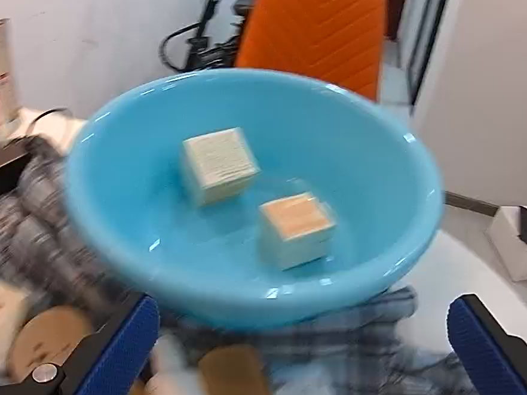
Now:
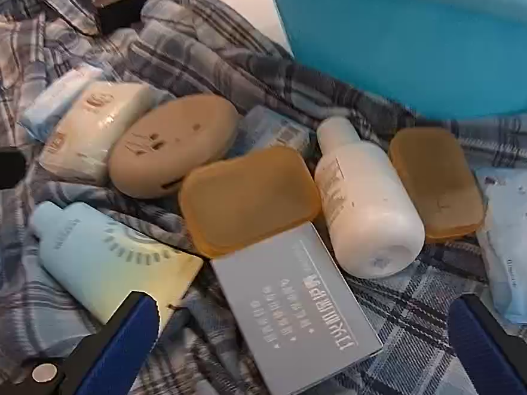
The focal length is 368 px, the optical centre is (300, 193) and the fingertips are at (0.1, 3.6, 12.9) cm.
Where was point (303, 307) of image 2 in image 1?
out of view
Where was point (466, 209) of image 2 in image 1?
out of view
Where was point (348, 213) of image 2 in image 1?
out of view
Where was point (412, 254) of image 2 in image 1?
out of view
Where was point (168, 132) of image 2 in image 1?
[47, 343]
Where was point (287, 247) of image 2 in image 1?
out of view
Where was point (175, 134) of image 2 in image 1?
[52, 347]
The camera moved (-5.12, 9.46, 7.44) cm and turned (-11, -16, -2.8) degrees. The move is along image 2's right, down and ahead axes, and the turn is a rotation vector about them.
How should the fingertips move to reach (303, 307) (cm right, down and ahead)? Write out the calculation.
Match in image 1: out of view, so can't triangulate
Estimated depth ≈ 13.6 cm
Right of the camera ≈ 0.1 cm
Down from the camera ≈ 4.4 cm
From the fingertips = (right, down, depth) - fingertips = (0.1, 4.4, 13.6) - (0.1, 3.6, 12.9) = (0.0, 0.8, 0.7) cm
Between the fingers? yes
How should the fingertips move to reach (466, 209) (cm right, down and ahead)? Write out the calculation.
Match in image 1: out of view, so can't triangulate
Estimated depth ≈ 16.4 cm
Right of the camera ≈ 8.0 cm
Down from the camera ≈ 0.8 cm
From the fingertips = (right, down, depth) - fingertips = (8.0, 0.8, 16.4) - (0.1, 3.6, 12.9) = (7.9, -2.8, 3.5) cm
Between the fingers? no
